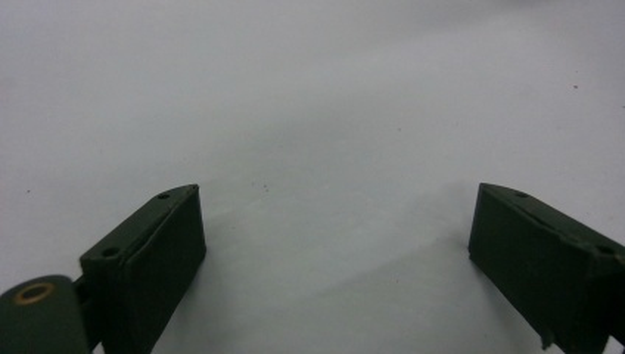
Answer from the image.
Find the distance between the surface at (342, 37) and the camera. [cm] ~15 cm
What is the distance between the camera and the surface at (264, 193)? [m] ~0.11 m
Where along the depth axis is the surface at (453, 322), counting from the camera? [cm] ~9 cm
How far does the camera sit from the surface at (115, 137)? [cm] ~12 cm
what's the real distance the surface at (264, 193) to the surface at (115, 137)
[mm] ~61 mm
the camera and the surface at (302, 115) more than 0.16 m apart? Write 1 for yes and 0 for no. 0
